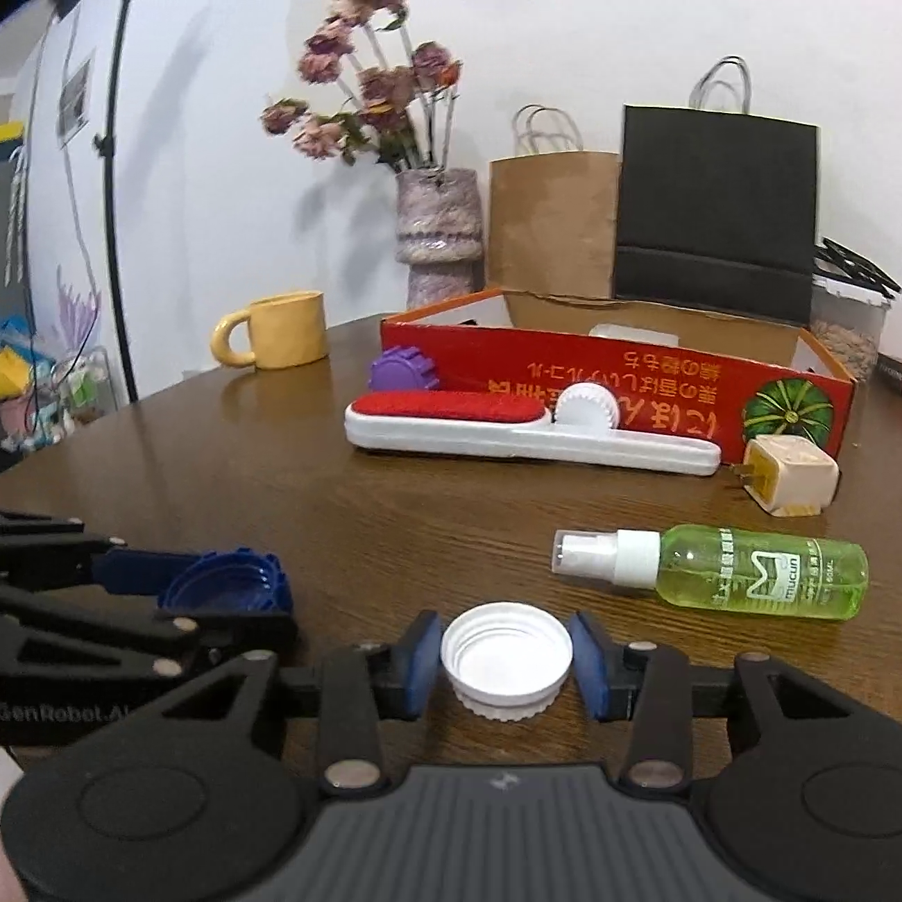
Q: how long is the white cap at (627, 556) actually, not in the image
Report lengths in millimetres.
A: Approximately 41 mm.
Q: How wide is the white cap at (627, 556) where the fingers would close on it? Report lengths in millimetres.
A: Approximately 18 mm.
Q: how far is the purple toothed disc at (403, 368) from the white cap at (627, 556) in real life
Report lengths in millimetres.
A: Approximately 228 mm.
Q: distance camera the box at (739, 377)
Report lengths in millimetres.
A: Approximately 282 mm.
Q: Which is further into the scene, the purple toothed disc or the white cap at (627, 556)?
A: The purple toothed disc.
